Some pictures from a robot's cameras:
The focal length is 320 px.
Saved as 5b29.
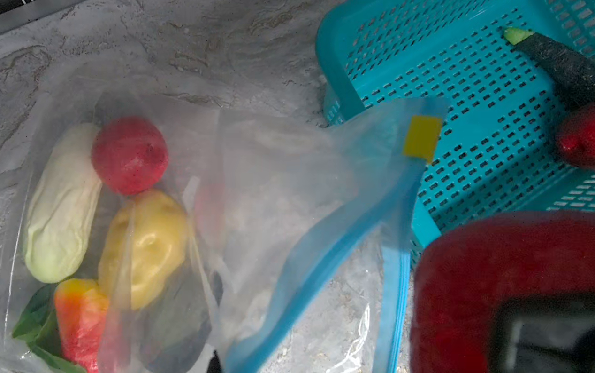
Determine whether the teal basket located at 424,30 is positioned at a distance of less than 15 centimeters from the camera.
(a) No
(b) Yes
(a) No

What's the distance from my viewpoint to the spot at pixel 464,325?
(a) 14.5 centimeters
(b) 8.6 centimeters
(b) 8.6 centimeters

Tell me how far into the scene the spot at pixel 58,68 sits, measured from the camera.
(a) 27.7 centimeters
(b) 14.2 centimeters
(a) 27.7 centimeters

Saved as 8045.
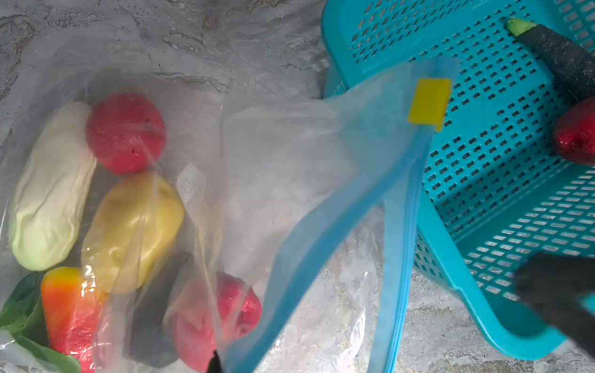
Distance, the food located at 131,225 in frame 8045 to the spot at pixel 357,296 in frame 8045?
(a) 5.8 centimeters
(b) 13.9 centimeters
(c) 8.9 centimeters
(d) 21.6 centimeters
(d) 21.6 centimeters

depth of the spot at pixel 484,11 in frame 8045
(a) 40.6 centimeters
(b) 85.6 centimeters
(a) 40.6 centimeters

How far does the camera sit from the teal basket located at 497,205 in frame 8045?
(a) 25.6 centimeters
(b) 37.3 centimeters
(b) 37.3 centimeters

